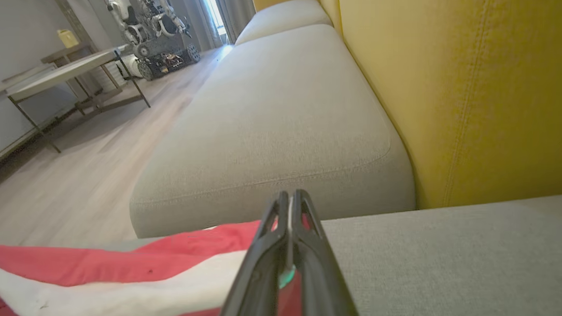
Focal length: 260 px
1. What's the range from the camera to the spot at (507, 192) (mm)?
roughly 349 mm
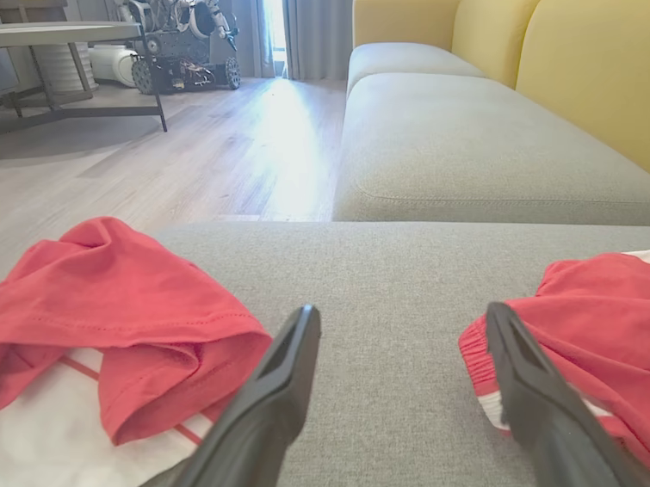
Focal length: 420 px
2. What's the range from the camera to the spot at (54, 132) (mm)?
roughly 2282 mm
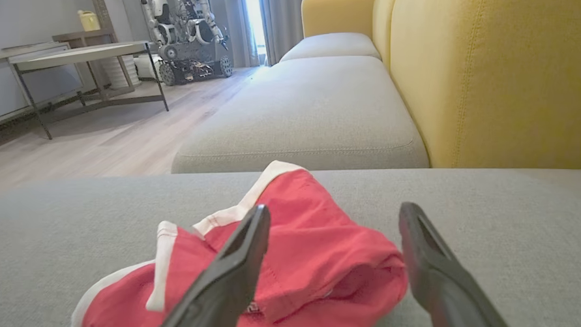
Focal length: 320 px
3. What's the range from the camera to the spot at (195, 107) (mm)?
roughly 2491 mm
